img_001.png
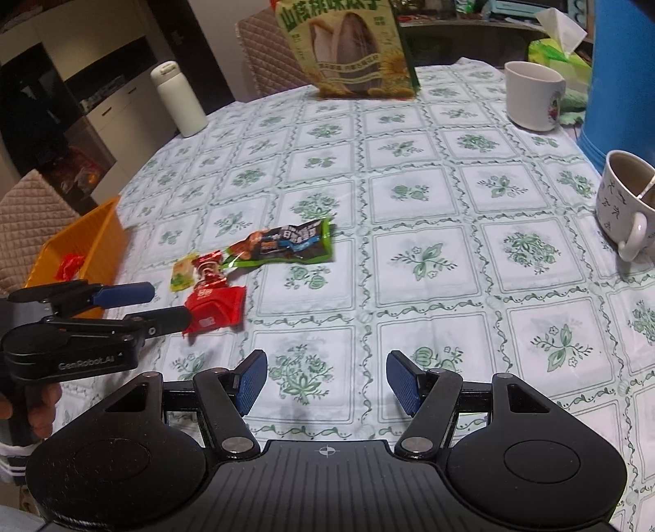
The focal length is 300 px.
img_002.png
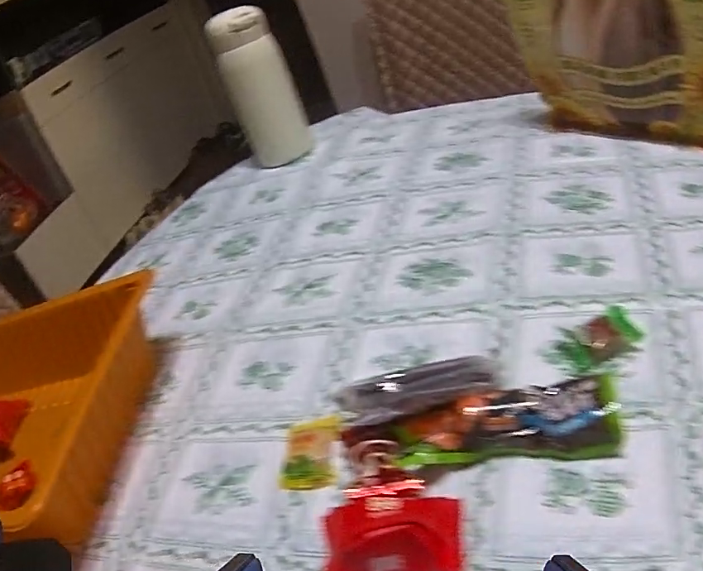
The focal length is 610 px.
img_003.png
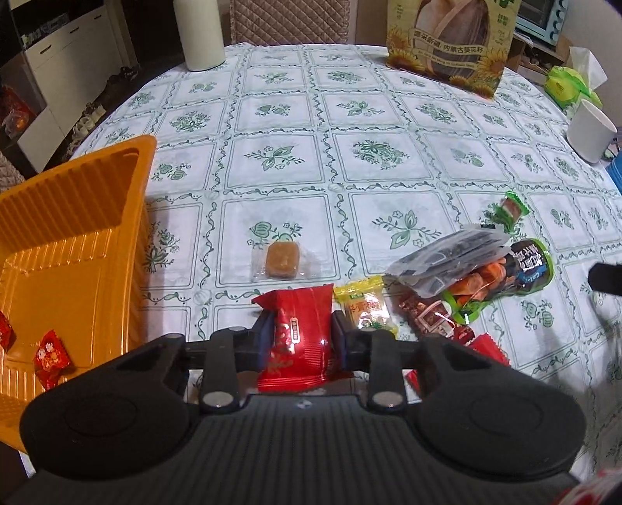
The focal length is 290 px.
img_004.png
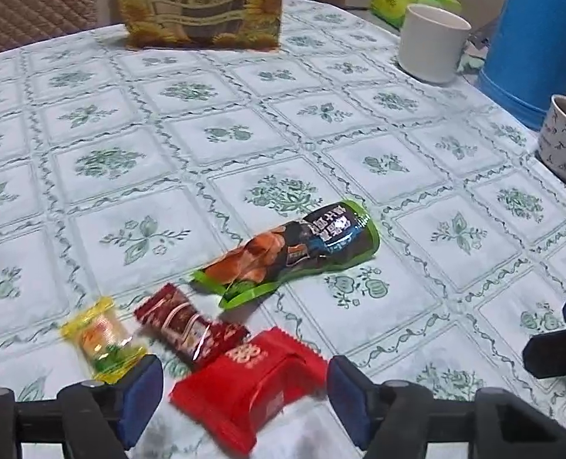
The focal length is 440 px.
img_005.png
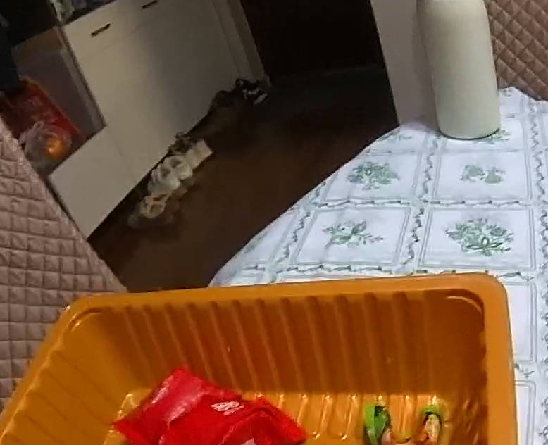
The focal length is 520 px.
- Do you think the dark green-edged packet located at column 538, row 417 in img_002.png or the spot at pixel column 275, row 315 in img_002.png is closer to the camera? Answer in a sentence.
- The dark green-edged packet located at column 538, row 417 in img_002.png is closest.
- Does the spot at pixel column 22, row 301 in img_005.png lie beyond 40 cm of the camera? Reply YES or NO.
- YES
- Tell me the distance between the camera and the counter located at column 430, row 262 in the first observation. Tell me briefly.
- Close to 24.2 cm.
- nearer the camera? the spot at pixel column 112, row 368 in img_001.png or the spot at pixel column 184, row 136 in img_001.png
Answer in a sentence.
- The spot at pixel column 112, row 368 in img_001.png is nearer the lens.
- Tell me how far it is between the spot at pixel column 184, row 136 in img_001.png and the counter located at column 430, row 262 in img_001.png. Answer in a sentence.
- It's about 61.7 cm.
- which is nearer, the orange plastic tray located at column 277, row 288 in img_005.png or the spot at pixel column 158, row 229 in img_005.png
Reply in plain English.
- The orange plastic tray located at column 277, row 288 in img_005.png, I think.
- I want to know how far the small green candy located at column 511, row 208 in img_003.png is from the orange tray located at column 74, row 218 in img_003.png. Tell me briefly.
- Just about 38.9 cm.
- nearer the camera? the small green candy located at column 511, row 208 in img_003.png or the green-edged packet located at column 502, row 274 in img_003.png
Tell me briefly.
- Looks like the green-edged packet.
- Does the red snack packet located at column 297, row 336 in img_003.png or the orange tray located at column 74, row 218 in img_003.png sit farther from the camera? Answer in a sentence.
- That would be the orange tray.
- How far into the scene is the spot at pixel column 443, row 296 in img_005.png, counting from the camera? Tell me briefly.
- 24.9 cm.
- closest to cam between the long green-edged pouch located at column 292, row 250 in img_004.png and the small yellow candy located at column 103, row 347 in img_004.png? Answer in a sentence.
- The closer one is the small yellow candy.
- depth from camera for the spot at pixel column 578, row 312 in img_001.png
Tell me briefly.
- Maybe 17.8 cm.
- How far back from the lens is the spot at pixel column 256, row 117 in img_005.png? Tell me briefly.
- 285.8 cm from the camera.
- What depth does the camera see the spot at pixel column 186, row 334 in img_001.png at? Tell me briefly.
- 26.8 cm.
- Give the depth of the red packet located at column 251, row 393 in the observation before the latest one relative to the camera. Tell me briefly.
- 17.5 cm from the camera.
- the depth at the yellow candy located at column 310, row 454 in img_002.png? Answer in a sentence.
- That's 31.7 cm.
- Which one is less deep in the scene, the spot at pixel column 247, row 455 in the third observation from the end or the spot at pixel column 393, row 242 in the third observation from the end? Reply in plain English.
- The spot at pixel column 247, row 455 in the third observation from the end, by the look of it.
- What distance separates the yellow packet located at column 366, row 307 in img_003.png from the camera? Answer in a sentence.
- It's roughly 16.8 cm from the lens.
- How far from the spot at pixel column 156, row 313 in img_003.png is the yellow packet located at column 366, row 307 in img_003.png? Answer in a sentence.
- It's about 13.9 cm.
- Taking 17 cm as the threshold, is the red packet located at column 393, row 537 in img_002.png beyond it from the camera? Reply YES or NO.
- YES
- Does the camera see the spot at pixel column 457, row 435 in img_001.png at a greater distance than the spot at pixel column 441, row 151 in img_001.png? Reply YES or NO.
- NO
